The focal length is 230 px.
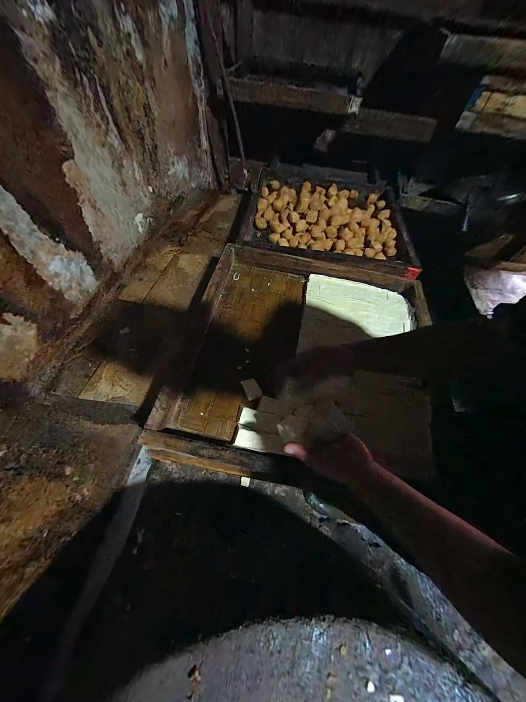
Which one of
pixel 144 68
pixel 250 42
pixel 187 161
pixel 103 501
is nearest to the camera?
pixel 144 68

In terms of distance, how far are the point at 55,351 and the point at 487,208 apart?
1.867m

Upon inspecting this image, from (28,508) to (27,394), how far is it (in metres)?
0.325

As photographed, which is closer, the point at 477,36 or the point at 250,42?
the point at 477,36

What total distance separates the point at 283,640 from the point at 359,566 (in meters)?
0.796

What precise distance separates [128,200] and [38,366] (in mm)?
555

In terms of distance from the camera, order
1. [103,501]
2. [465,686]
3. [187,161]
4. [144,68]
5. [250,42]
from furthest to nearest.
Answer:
[250,42] > [187,161] > [103,501] > [144,68] > [465,686]

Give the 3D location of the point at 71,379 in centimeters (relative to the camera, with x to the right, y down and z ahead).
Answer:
(-47.7, 7.1, 56.8)

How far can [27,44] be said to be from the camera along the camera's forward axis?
1.356ft

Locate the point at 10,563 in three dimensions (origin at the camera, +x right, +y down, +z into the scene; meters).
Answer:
(-0.627, 0.527, 0.567)

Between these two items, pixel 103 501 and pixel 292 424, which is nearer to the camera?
pixel 292 424

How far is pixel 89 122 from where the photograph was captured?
54.9 cm

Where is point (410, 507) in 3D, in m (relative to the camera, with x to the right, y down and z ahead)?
(0.208, 0.222, 0.323)

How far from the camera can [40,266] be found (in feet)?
1.670

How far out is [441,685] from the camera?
0.331 m

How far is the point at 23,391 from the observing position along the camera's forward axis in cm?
51.6

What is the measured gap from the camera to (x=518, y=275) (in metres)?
1.440

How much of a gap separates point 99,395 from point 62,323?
21.5cm

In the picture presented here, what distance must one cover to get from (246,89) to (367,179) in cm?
86.7

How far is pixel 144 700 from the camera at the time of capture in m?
0.306

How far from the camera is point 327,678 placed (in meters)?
0.328

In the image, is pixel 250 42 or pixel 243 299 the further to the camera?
pixel 250 42

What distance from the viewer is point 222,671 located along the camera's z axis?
0.326 meters
